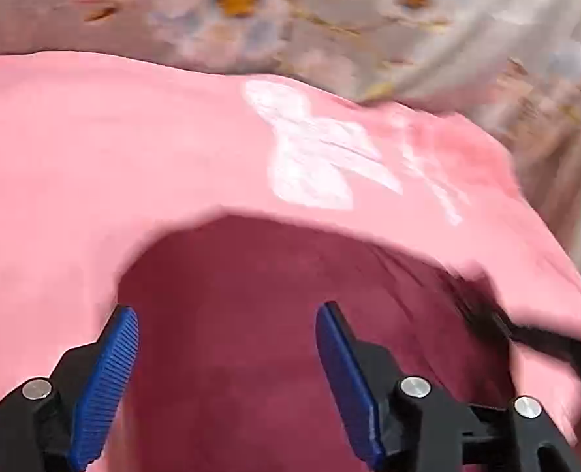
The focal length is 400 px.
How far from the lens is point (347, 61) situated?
2.163 ft

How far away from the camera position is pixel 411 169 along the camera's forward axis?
2.180ft

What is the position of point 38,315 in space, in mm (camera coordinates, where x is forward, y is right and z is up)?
(268, -195, -68)

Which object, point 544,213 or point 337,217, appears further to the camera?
point 544,213

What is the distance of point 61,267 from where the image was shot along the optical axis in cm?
30.9

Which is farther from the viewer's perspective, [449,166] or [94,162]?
[449,166]

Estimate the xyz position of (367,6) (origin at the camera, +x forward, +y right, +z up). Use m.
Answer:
(0.569, 0.138, 0.366)

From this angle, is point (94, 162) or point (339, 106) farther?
point (339, 106)

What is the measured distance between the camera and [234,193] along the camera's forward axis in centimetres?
44.9

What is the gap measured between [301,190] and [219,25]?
0.288m

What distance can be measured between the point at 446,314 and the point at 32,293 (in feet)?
1.062

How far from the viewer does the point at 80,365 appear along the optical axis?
3.23 inches

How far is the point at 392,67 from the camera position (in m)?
0.683

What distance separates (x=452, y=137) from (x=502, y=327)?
603mm

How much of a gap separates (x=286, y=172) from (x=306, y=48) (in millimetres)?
260

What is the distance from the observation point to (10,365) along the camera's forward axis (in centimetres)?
23.0

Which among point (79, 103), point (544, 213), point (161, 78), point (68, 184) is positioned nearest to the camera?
point (68, 184)

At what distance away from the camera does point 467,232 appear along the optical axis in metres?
0.575

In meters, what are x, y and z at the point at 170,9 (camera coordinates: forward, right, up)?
(0.487, -0.162, 0.322)

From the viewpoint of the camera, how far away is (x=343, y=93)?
0.715 meters

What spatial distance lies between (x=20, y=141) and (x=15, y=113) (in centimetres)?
5.3

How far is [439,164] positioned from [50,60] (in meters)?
0.681

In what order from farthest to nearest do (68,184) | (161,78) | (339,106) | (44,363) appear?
(339,106) → (161,78) → (68,184) → (44,363)
